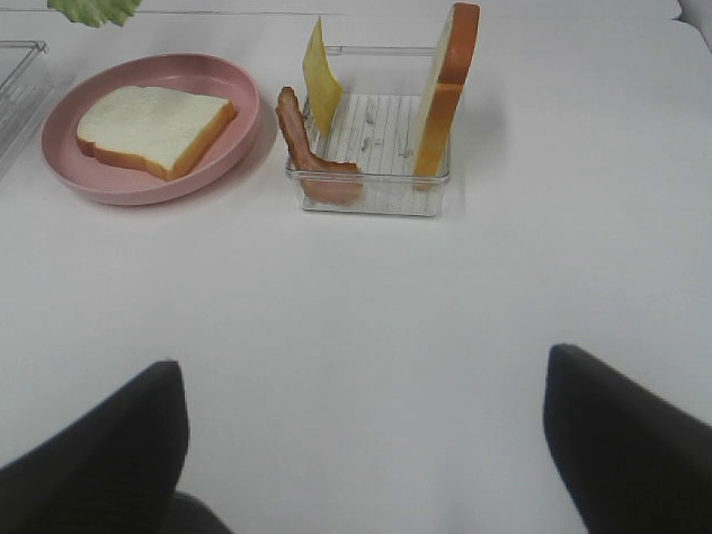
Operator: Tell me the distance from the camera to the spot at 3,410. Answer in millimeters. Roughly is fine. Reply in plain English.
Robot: The camera is 388 mm from the spot at 3,410.
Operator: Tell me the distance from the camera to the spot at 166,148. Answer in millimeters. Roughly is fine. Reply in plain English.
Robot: The camera is 507 mm from the spot at 166,148.
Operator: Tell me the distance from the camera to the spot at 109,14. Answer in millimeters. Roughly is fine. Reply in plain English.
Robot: The camera is 461 mm from the spot at 109,14.
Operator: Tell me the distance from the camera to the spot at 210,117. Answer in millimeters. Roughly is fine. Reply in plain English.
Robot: The camera is 534 mm from the spot at 210,117.
